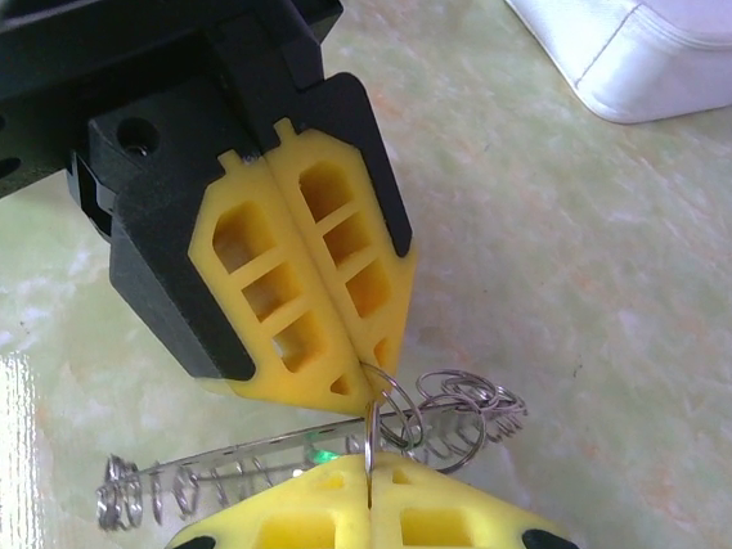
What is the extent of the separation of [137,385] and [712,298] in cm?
41.7

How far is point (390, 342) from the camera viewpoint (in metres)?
0.111

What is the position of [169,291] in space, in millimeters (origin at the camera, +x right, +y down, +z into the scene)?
(-31, 3, 78)

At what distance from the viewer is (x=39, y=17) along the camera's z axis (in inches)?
2.71

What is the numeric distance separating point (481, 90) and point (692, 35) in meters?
0.167

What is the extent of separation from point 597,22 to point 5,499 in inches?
21.05

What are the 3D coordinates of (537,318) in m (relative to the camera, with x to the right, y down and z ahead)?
(0.117, 0.030, 0.344)

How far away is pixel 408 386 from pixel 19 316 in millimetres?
216

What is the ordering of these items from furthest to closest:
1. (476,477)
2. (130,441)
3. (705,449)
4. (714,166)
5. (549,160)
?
(714,166), (549,160), (705,449), (476,477), (130,441)

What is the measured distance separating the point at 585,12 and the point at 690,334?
0.958 ft

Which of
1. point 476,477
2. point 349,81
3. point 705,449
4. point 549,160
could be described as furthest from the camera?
point 549,160

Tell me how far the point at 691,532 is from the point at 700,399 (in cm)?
9.2

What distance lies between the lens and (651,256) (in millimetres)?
401

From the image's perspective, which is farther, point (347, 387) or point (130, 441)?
point (130, 441)

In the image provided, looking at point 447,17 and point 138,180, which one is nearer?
point 138,180

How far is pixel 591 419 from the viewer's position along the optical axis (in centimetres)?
31.6

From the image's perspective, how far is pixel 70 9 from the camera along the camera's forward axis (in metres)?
0.071

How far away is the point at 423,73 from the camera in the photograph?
0.440 metres

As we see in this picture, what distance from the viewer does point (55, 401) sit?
9.64 inches

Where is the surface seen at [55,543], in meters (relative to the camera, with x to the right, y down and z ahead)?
(-0.139, 0.120, 0.218)

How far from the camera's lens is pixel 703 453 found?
32.5cm

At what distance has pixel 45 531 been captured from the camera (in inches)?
8.61

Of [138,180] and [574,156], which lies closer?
[138,180]
